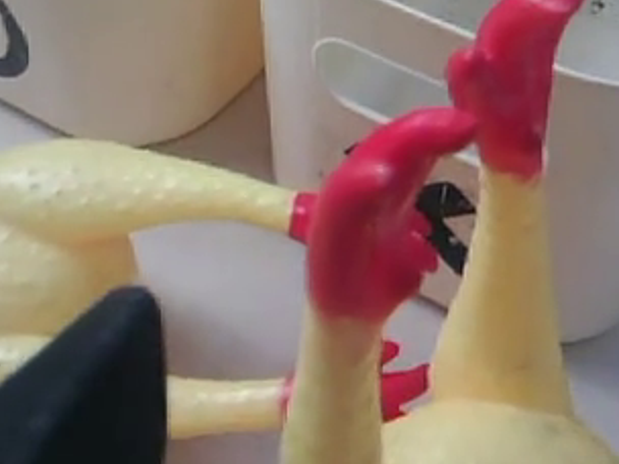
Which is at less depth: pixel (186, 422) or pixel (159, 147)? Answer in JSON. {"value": "pixel (186, 422)"}
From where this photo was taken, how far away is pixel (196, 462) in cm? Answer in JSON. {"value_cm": 34.7}
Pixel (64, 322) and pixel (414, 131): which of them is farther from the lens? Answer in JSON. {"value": "pixel (64, 322)"}
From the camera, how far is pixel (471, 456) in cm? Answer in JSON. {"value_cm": 21.1}
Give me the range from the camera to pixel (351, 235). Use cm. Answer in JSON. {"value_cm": 14.3}
